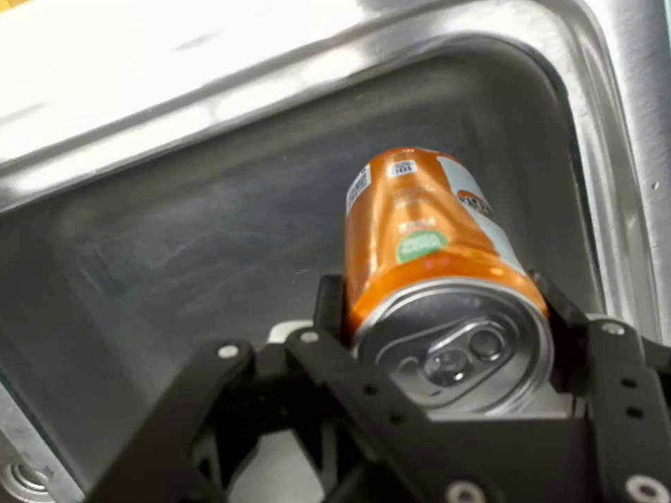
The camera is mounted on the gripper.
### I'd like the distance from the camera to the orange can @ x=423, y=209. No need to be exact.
About 16 cm.

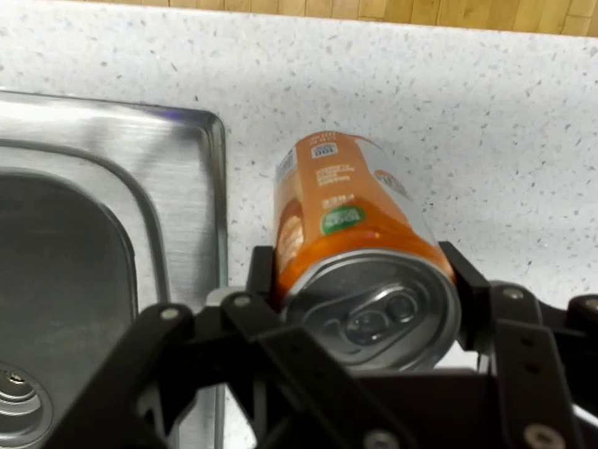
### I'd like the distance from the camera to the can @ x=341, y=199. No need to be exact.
About 15 cm.

